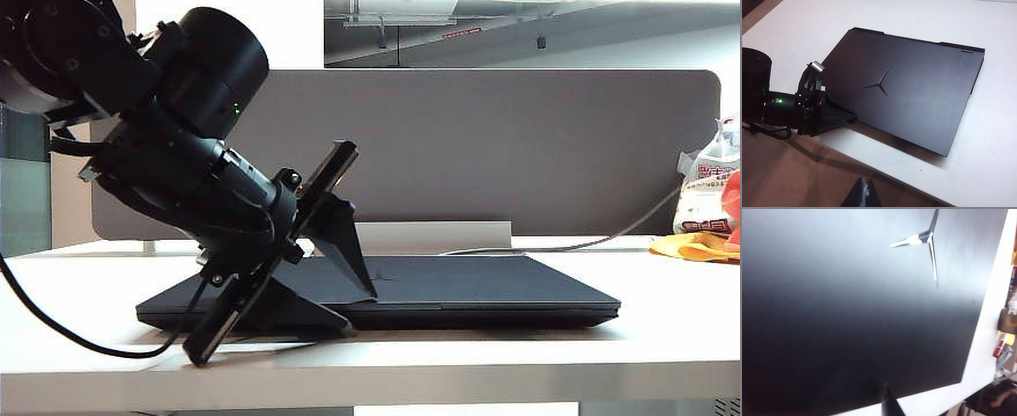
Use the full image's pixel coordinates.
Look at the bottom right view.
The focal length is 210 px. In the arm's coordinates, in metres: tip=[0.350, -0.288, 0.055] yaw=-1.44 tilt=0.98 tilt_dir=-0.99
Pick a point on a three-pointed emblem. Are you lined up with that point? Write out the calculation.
Three-pointed emblem: pixel (926, 238)
Going straight down, the gripper lands at: (855, 389)
Error right in the image: about 0.049 m
Error up in the image: about 0.074 m
Image right, in the arm's axes = (cos(yaw), sin(yaw)) = (cos(-1.44), sin(-1.44)) = (0.130, -0.991)
Image up, in the arm's axes = (-sin(yaw), cos(yaw)) = (0.991, 0.130)
Move = error right * image right + error up * image up = 0.049 * (0.130, -0.991) + 0.074 * (0.991, 0.130) = (0.080, -0.039) m
Goal = tip + move = (0.350, -0.288) + (0.080, -0.039) = (0.430, -0.327) m
Length of the move = sqrt(0.080^2 + (-0.039)^2) = 0.089 m
Lined up (within 0.02 m)? 0.089 >= 0.02, so no
